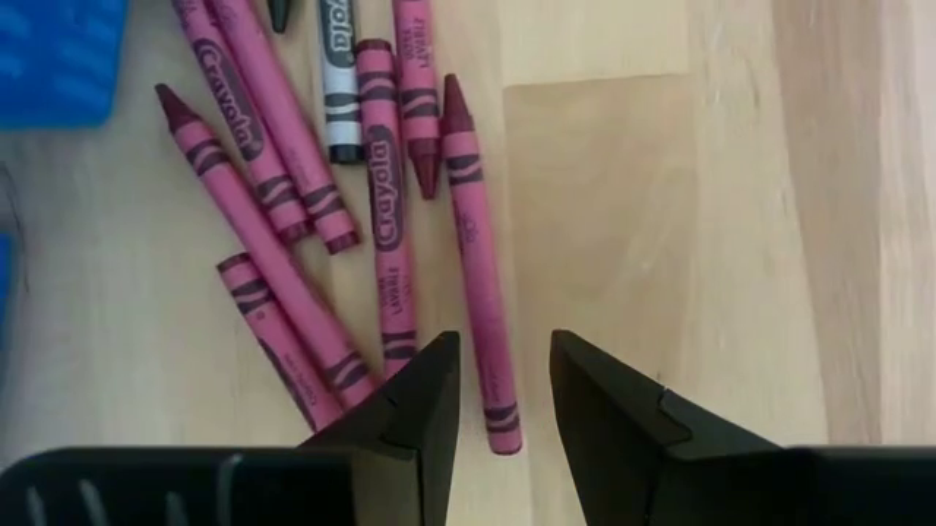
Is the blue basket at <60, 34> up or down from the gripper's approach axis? Up
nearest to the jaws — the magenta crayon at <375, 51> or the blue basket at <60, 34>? The magenta crayon
